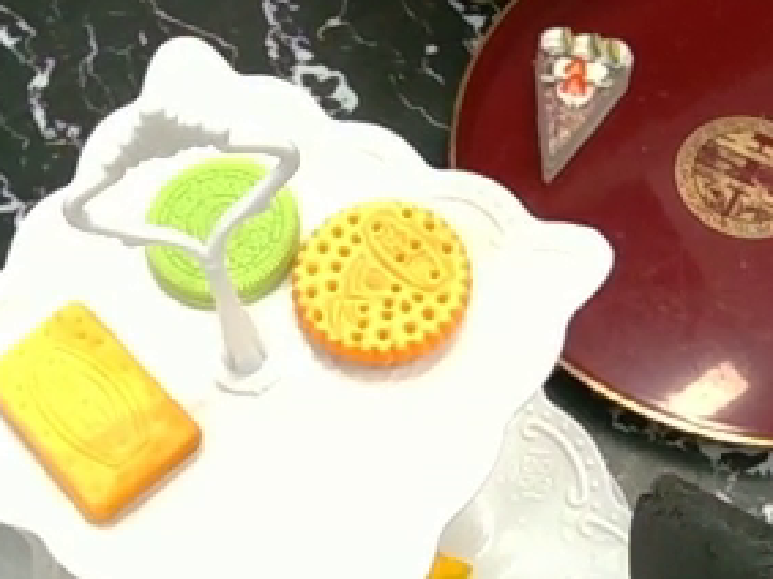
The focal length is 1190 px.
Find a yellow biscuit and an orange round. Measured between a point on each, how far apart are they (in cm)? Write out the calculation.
Yellow biscuit: pixel (107, 430), depth ≈ 30.6 cm
Orange round: pixel (383, 277), depth ≈ 31.2 cm
Offset in the image plane ≈ 8.2 cm
Depth offset = 31.2 - 30.6 = 0.6 cm
Distance = sqrt(offset in the image plane^2 + depth offset^2) = sqrt(8.2^2 + 0.6^2) = 8.2 cm
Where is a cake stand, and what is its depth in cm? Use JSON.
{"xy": [269, 553], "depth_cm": 29.4}
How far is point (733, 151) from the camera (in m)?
0.608
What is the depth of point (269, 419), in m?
0.313
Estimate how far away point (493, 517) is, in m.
0.424
